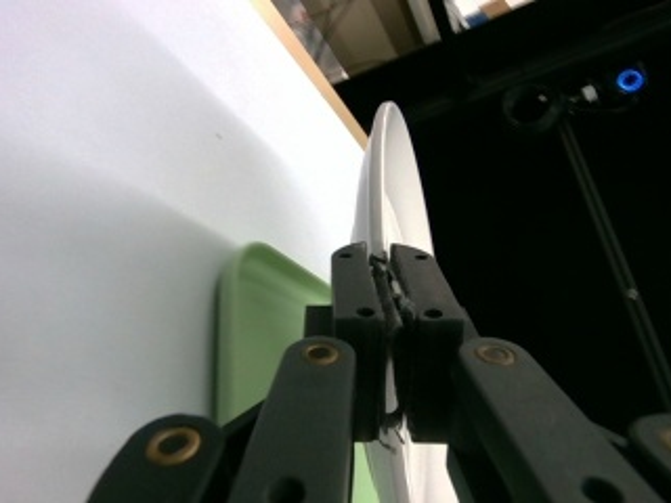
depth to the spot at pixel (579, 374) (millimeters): 761
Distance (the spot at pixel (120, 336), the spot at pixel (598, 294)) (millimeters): 783
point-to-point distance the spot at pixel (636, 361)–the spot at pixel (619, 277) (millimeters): 138
